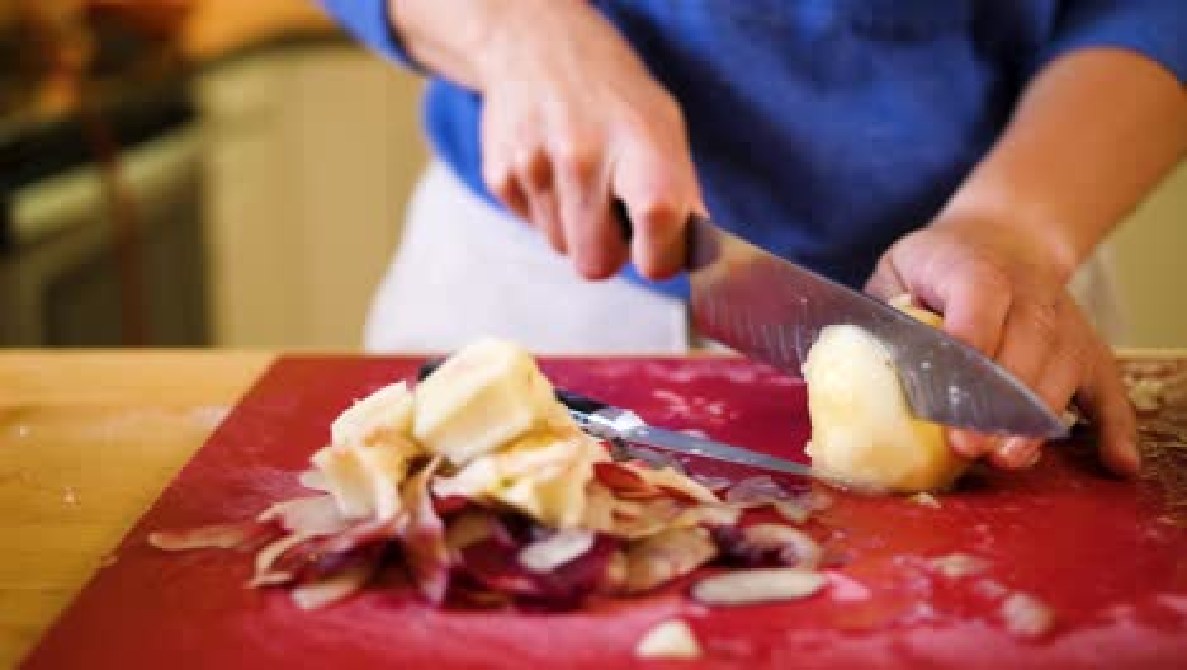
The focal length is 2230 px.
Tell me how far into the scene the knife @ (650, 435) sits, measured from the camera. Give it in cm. 97.8 centimetres
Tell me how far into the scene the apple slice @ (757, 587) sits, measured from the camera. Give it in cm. 83.9 centimetres
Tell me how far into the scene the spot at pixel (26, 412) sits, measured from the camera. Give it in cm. 105.3 centimetres
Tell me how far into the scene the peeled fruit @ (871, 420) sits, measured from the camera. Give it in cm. 92.0 centimetres
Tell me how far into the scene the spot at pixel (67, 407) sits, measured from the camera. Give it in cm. 105.8 centimetres
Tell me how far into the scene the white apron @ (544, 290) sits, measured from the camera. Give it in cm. 126.5 centimetres
